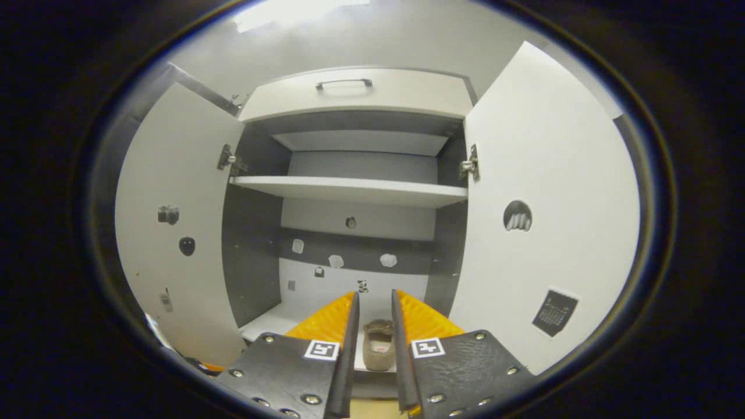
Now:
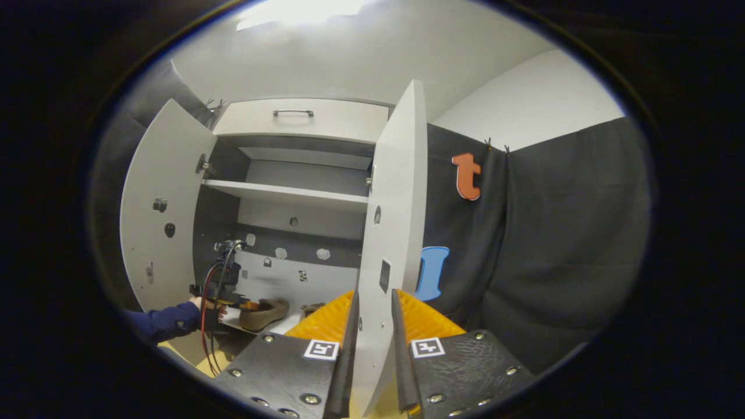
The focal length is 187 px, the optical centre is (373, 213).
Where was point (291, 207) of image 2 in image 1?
[346, 205]
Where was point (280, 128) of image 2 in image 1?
[329, 102]
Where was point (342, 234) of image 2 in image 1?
[412, 235]
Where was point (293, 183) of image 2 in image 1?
[347, 175]
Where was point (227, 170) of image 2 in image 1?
[261, 164]
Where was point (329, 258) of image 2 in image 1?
[395, 264]
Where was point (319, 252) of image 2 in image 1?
[383, 258]
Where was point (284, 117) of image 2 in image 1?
[333, 89]
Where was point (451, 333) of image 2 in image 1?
on the gripper
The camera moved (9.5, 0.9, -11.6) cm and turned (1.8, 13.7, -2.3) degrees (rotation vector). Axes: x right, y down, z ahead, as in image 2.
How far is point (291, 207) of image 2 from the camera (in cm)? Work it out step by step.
Same point in image 1: (346, 205)
Lens distortion: small
Without the rotation = (346, 205) rotated by (-1.8, -13.7, 2.3) degrees = (298, 208)
Disparity in x = 298 - 291 = 7 px, too small to triangulate
Estimated depth ~ 65.5 cm
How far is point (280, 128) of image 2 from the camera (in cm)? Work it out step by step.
Same point in image 1: (329, 102)
Lens distortion: too large to triangulate
Estimated depth ~ 38.7 cm
